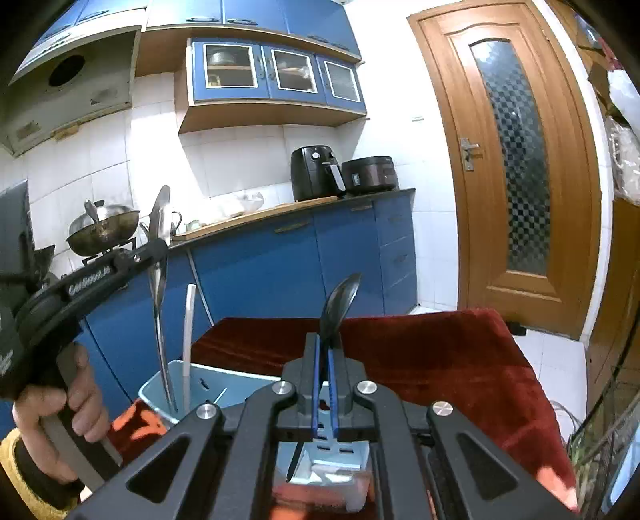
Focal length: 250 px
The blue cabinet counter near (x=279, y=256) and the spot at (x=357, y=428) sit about 31.2 in from each other.
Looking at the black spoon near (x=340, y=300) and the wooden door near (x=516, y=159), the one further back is the wooden door.
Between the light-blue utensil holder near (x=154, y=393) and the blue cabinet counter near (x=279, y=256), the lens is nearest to the light-blue utensil holder.
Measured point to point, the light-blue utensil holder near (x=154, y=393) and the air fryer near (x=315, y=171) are 44.4 in apart.
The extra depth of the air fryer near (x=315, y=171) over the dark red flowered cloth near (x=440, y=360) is 32.3 in.
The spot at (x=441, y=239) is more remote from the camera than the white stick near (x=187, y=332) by 43.7 in.
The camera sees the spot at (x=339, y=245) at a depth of 40.1 in.
